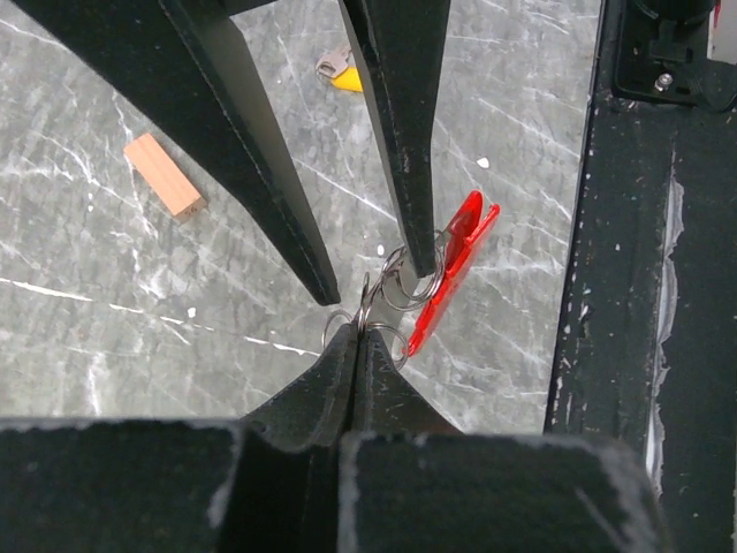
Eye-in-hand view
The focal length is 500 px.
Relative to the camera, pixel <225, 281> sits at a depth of 365 mm.
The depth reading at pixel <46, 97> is 423 mm.
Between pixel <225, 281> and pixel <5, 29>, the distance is 321 mm.
